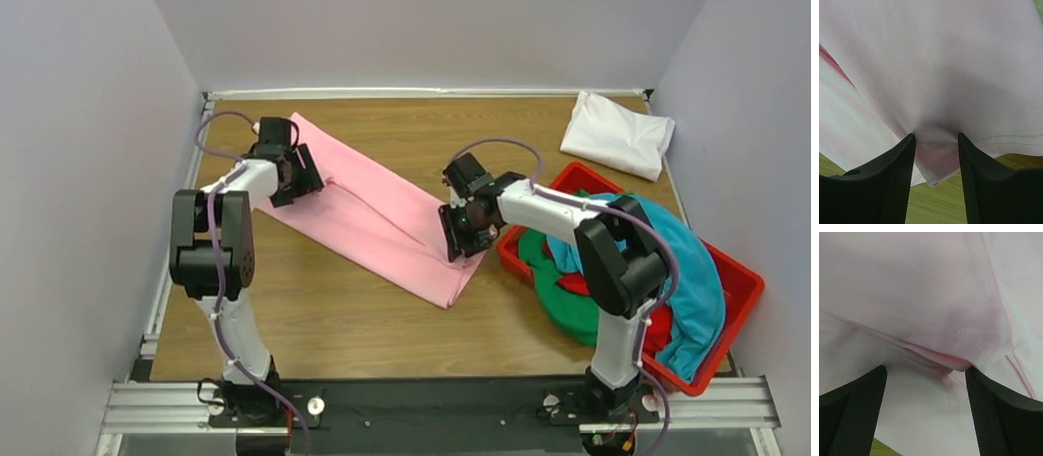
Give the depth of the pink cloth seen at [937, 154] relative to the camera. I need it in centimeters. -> 16.7
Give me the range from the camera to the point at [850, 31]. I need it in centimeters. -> 12.6
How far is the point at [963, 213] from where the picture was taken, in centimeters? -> 21.7
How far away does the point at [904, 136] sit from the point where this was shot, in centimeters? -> 16.3
